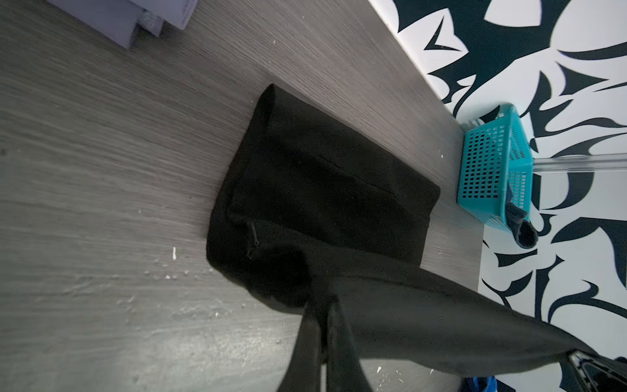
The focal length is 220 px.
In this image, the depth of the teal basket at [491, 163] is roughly 0.52m.
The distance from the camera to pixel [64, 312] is 0.14m.
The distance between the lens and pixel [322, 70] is 0.28m.
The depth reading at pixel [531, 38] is 0.37m.
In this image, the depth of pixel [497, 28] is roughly 0.37m.
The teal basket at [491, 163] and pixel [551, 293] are 0.44m apart.
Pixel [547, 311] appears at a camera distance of 0.63m.
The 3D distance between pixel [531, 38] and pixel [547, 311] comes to 0.69m.
